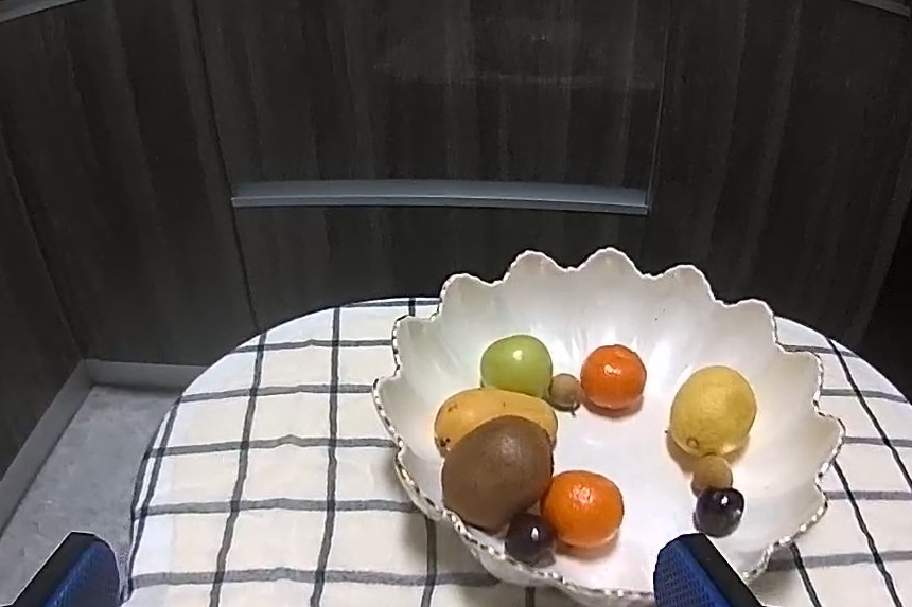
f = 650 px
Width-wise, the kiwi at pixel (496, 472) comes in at 6.4 cm.
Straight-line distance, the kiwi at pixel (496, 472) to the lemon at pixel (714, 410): 14.7 cm.
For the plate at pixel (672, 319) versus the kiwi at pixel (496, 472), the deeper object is the plate.
